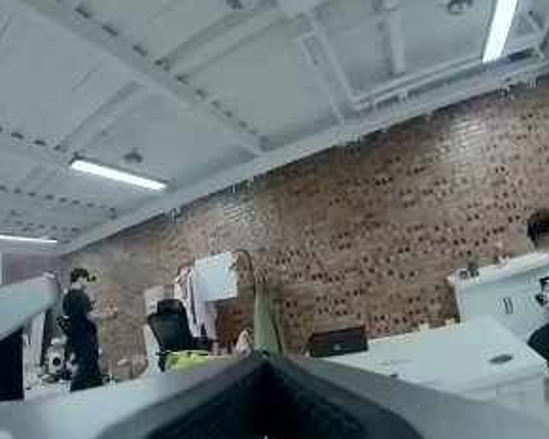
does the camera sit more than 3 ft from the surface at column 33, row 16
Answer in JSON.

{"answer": true}

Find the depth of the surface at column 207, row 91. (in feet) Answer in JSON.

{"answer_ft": 7.9}

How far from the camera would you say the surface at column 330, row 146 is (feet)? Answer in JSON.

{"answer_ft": 10.0}

